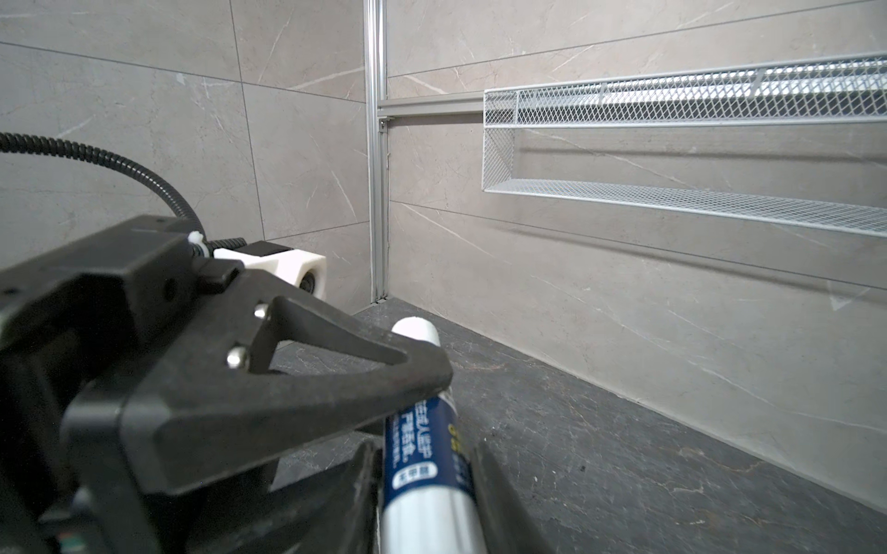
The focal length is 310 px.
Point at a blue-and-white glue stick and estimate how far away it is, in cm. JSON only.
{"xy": [429, 514], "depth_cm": 7.1}
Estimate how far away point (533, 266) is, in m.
0.580
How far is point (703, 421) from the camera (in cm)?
45.9
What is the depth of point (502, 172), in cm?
51.6
